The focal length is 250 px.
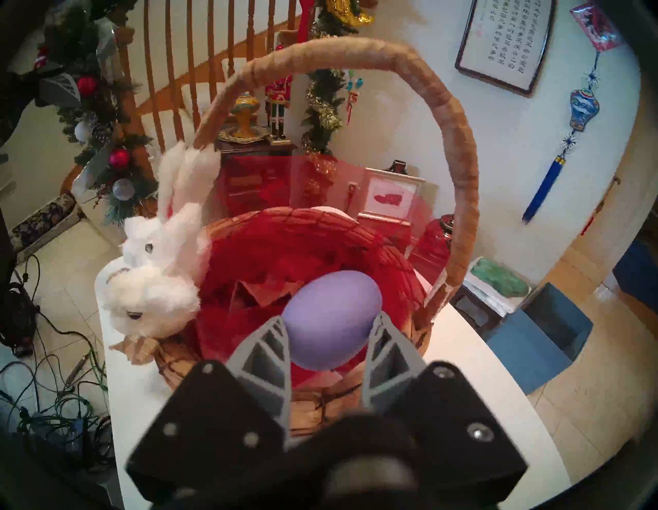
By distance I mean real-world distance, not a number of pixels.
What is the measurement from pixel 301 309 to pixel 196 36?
1.376m

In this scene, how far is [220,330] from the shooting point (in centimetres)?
20.2

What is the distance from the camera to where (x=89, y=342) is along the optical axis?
0.950 m

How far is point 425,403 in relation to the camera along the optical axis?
6.4 centimetres

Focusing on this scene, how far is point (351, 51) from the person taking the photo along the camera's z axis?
0.344 feet

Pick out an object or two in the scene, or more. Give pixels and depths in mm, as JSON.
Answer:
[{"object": "basket", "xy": [303, 217], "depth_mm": 283}, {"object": "egg", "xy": [332, 319], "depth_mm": 111}, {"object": "arched handle", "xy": [459, 149], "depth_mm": 114}]

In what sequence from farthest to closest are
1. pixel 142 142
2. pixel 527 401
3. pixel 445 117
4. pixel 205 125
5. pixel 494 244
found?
pixel 494 244 → pixel 142 142 → pixel 527 401 → pixel 205 125 → pixel 445 117

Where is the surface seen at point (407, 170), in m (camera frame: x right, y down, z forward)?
(0.469, -0.463, 1.382)

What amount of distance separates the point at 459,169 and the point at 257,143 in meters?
1.070

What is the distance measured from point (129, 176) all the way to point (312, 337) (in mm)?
1032

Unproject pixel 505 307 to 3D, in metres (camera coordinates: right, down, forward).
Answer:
(0.795, 0.243, 1.012)

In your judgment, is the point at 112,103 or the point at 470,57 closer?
the point at 112,103

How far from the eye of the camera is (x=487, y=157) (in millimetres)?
1116

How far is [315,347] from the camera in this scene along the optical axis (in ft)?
0.357

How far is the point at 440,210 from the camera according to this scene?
1.399 metres

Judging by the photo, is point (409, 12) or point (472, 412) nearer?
point (472, 412)

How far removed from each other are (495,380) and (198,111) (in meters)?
1.472

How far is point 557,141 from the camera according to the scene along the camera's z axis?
2.816ft
